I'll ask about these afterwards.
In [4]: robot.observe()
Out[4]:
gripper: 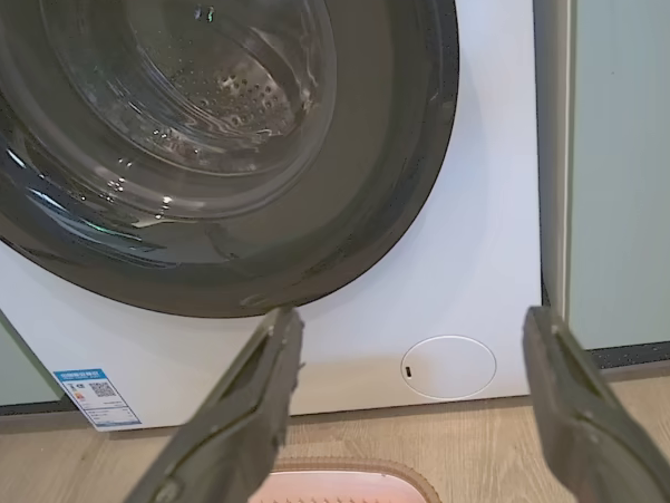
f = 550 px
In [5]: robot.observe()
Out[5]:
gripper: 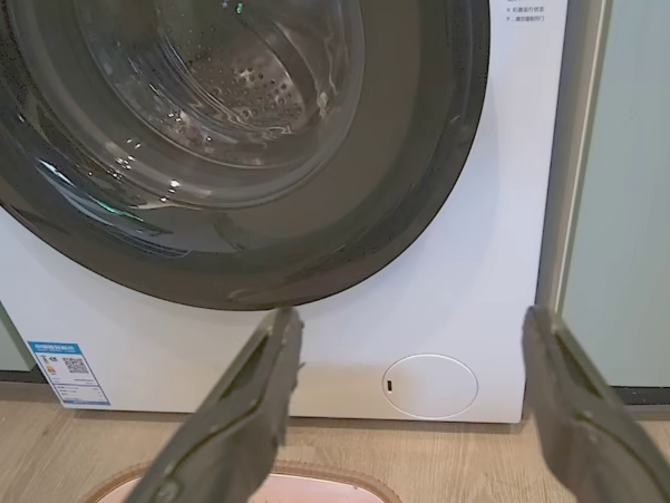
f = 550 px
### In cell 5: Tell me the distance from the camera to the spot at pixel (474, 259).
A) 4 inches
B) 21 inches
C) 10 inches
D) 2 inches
B

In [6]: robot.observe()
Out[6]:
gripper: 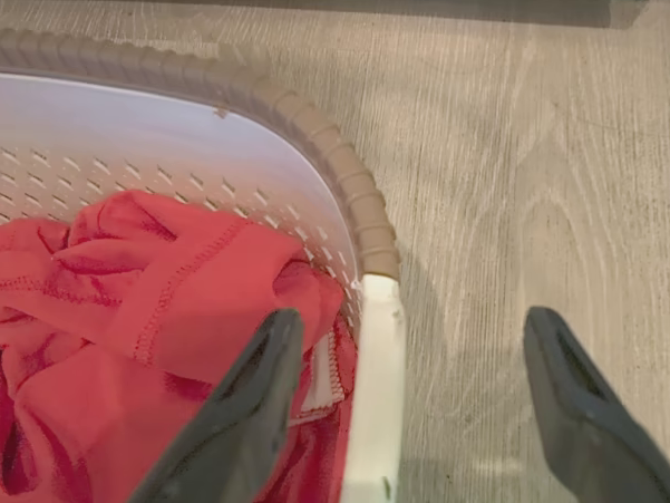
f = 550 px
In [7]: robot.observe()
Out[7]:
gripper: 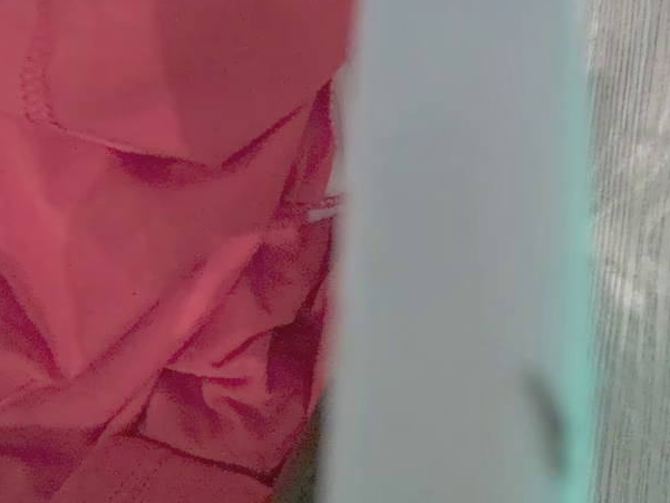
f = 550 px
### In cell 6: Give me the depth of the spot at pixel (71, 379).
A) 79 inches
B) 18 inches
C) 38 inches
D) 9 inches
D

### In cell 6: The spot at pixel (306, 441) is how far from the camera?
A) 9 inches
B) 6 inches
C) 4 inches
A

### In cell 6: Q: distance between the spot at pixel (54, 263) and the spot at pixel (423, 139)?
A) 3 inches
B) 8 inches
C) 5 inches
B

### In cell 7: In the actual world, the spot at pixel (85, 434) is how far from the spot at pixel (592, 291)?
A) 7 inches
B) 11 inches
A

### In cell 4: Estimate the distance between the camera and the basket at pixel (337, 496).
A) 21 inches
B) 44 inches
A

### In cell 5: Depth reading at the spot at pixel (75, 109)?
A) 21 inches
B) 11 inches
A

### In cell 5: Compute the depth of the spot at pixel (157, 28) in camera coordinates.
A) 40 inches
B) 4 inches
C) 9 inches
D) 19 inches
D

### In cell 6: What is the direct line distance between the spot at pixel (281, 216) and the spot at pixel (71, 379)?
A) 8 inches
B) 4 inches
B

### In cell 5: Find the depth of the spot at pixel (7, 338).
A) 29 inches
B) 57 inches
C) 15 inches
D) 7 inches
A

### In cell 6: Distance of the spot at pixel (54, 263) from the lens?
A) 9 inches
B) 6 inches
A

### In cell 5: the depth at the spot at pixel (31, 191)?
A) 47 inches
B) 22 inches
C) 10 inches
B

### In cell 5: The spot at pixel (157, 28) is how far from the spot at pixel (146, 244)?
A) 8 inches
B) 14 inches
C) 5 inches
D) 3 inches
A

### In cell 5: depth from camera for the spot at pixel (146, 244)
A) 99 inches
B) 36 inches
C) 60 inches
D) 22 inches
D

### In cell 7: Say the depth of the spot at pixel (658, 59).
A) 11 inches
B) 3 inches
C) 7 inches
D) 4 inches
C

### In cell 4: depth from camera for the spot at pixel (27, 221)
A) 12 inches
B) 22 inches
B

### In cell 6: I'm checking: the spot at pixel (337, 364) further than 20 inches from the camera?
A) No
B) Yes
A

